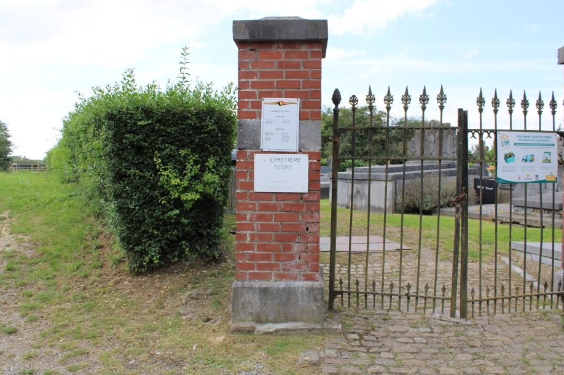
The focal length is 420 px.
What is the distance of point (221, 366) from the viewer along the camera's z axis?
3.24 metres

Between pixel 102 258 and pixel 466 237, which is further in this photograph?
pixel 102 258

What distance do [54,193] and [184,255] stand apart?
5240mm

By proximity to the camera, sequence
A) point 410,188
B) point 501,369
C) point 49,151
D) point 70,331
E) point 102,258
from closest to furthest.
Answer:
1. point 501,369
2. point 70,331
3. point 102,258
4. point 410,188
5. point 49,151

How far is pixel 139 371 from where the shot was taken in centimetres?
319

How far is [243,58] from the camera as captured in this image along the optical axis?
3.73 m

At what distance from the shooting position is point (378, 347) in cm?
354

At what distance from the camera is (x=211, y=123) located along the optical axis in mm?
4998

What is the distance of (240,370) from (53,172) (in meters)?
11.7

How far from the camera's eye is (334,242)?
4.08 m

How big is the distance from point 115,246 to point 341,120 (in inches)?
1240

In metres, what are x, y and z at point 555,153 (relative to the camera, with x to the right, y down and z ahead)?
(2.76, -0.35, 4.20)

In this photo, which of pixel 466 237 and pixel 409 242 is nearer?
pixel 466 237

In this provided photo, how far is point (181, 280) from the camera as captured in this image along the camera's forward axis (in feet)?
16.7

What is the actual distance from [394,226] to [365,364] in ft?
20.1

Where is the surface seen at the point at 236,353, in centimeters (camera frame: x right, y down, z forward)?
(-37, 135, 342)

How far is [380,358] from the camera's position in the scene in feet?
10.9

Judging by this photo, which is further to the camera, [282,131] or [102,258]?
[102,258]

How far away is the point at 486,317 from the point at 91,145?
16.5 feet

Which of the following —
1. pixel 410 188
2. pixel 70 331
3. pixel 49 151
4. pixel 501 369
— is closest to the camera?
pixel 501 369

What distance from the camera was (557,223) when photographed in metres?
8.59

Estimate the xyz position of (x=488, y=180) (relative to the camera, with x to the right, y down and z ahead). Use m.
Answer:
(6.50, -0.22, 13.15)

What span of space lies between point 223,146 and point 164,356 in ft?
8.72
